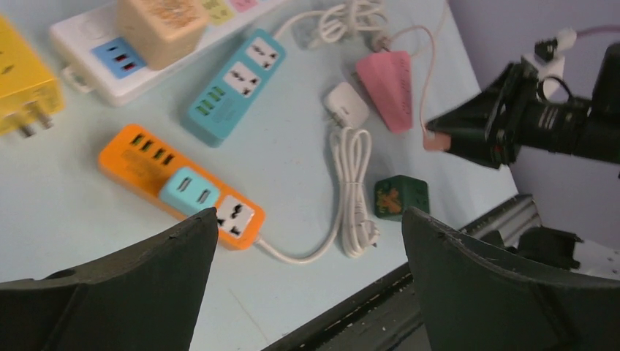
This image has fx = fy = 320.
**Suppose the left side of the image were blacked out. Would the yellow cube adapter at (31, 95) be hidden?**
Yes

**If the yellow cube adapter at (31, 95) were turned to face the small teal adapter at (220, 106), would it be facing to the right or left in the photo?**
Right

